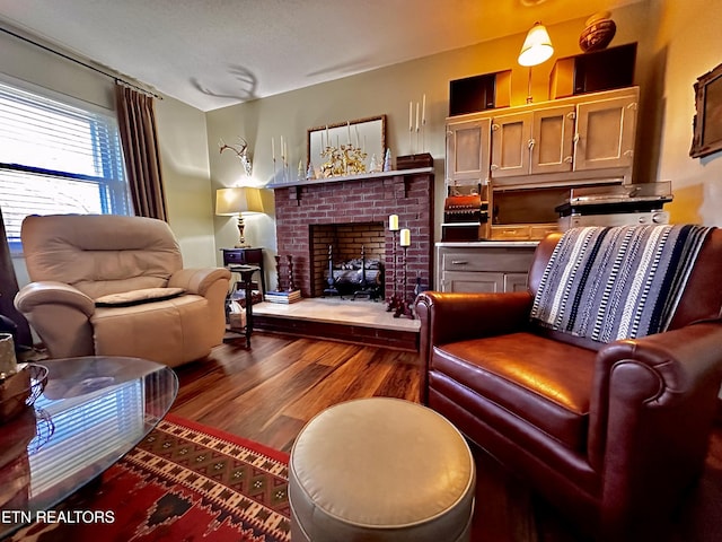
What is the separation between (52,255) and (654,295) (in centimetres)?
303

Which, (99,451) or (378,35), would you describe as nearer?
(99,451)

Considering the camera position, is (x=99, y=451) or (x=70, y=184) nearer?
(x=99, y=451)

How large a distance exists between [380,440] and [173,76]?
369cm

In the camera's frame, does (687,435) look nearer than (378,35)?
Yes

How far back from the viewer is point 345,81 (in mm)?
2973

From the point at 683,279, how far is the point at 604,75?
178cm

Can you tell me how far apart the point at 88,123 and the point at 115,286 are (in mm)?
1760

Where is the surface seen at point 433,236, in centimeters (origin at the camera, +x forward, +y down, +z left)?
(278, -32, -68)

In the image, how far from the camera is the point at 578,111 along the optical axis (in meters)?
2.03

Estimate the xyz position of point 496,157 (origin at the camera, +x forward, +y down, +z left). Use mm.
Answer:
(2260, -858, -1028)

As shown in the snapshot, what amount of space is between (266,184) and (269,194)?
127 mm

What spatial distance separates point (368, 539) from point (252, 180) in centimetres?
363

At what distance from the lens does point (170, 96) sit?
3.27 m

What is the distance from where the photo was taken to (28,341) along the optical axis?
88.2 inches

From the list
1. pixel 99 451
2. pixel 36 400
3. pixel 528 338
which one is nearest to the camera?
pixel 99 451

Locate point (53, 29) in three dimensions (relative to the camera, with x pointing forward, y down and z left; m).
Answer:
(2.26, -1.82, 2.33)

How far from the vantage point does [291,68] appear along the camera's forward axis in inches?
111

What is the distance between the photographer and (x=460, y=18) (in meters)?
2.20

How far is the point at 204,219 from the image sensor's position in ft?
12.3

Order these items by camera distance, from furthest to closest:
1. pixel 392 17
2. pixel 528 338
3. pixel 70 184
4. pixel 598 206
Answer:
pixel 70 184, pixel 392 17, pixel 598 206, pixel 528 338

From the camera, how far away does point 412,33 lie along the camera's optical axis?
92.7 inches

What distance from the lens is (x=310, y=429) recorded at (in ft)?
2.32
